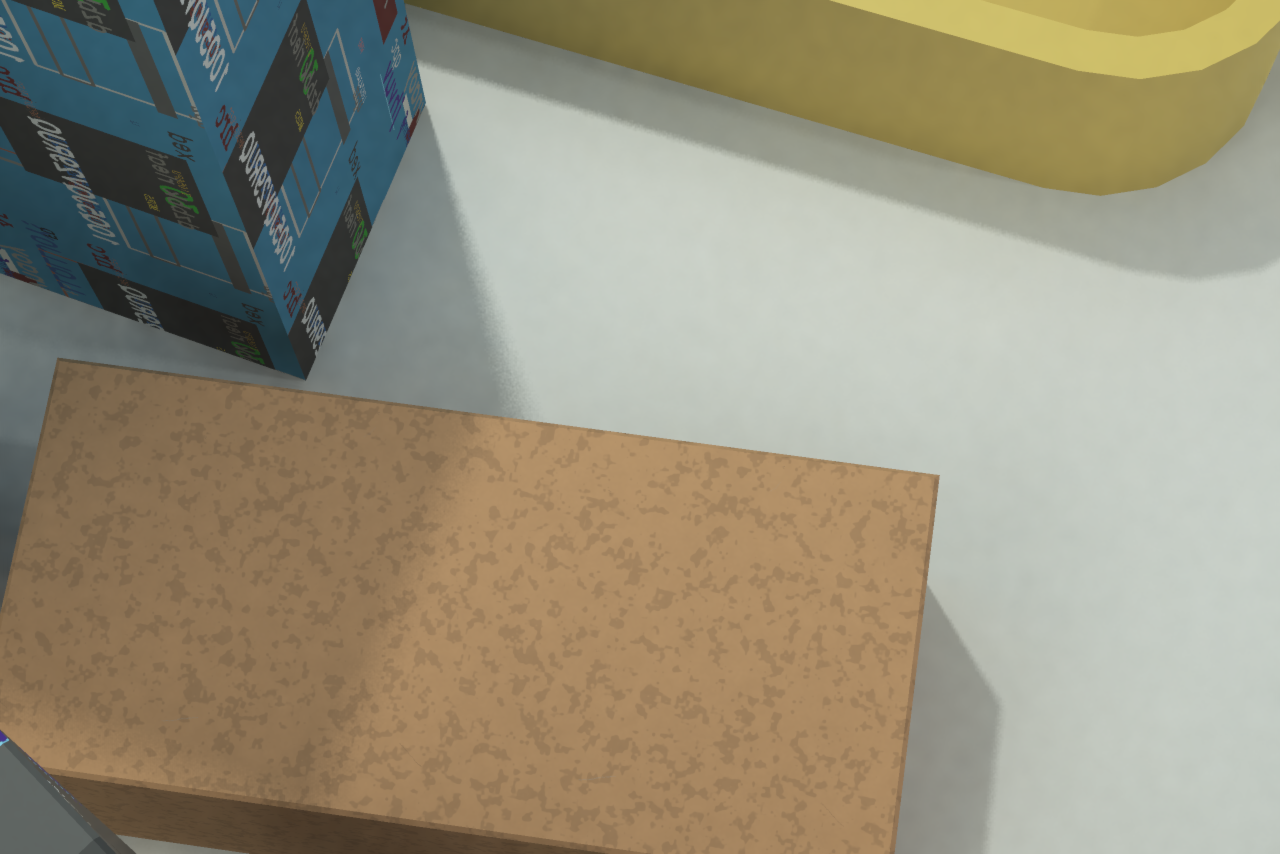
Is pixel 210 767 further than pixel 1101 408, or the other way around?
pixel 1101 408

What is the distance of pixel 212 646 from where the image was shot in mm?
451

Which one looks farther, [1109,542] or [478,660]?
[1109,542]

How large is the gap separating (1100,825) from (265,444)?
0.520 feet

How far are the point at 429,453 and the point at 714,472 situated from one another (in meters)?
0.046

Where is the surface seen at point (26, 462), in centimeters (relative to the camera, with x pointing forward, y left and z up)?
(51.9, 11.2, -0.6)

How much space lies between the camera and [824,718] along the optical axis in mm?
445

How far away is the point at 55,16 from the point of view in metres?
0.396

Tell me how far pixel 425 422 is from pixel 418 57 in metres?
0.107

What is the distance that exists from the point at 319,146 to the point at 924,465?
12.4 cm

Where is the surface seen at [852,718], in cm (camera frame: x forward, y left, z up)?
(44.5, -3.3, -4.5)

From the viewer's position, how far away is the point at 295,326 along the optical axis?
0.502 meters

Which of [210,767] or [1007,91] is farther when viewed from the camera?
[1007,91]

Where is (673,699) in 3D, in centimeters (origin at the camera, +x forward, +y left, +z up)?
(44.7, -0.5, -4.3)

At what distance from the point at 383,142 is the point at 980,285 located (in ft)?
0.369

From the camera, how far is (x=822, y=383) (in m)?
0.521

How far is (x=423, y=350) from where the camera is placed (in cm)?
52.4

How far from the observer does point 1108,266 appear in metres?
0.527

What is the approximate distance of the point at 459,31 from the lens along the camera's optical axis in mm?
545

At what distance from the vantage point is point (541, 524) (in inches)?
17.96

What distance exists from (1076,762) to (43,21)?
22.0cm
